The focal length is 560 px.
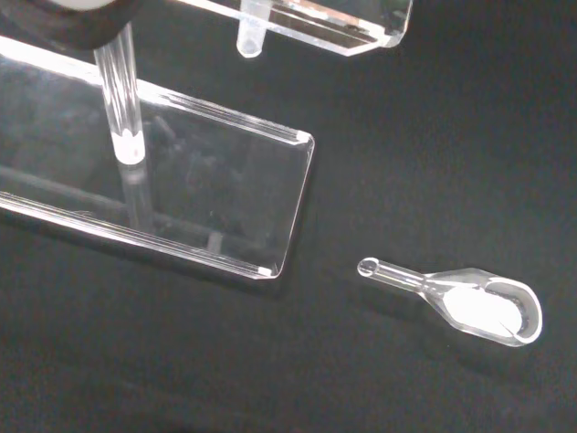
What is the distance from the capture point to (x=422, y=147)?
36.0cm

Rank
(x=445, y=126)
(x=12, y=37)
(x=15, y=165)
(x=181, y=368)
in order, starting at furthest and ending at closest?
1. (x=445, y=126)
2. (x=12, y=37)
3. (x=15, y=165)
4. (x=181, y=368)

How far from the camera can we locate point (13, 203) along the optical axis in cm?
29.7

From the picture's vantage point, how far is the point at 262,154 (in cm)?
33.5

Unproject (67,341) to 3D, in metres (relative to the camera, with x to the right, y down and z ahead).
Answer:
(-0.108, 0.061, 0.276)

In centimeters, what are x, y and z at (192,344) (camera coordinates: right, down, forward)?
(-4.9, 6.6, 28.6)

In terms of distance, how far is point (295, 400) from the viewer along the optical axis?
285 mm

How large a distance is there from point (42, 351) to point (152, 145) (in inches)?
4.90

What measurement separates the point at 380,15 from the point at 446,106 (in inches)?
9.60

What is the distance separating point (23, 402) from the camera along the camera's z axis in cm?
26.2

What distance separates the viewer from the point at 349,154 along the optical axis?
0.35 m

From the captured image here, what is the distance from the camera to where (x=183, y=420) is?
27.2cm

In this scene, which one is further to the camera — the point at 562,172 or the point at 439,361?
the point at 562,172

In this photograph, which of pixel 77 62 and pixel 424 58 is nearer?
pixel 77 62

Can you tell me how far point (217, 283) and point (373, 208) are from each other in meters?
0.10

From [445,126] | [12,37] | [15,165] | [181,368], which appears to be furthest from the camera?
[445,126]

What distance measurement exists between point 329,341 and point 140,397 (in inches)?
3.93

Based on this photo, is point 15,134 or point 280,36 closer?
point 15,134

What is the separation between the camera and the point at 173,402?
274 mm

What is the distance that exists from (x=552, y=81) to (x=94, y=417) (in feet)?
1.20

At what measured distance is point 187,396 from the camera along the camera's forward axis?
0.28 meters

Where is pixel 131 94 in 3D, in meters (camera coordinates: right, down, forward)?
(-0.073, -0.057, 0.263)

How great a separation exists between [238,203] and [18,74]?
0.15 m
